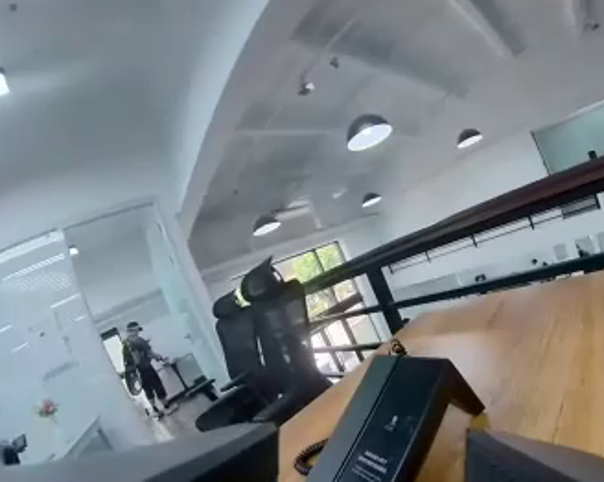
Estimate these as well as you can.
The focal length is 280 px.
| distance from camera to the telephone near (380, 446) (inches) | 8.4 |
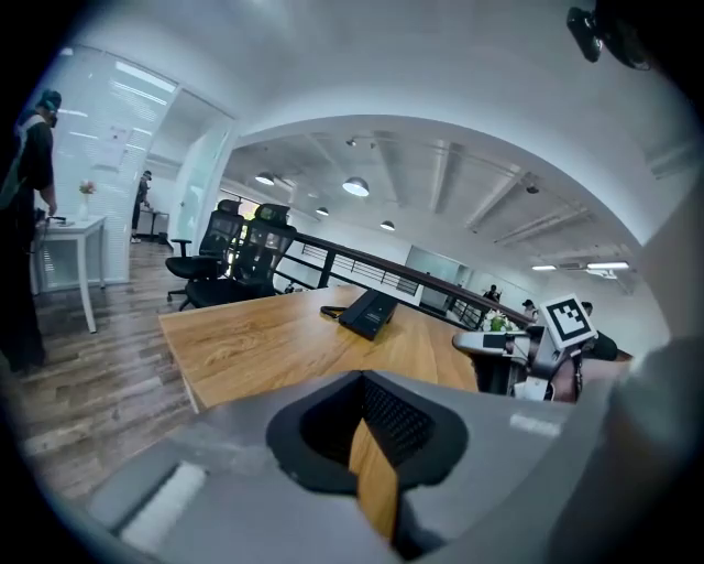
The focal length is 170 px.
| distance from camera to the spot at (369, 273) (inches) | 267.9 |
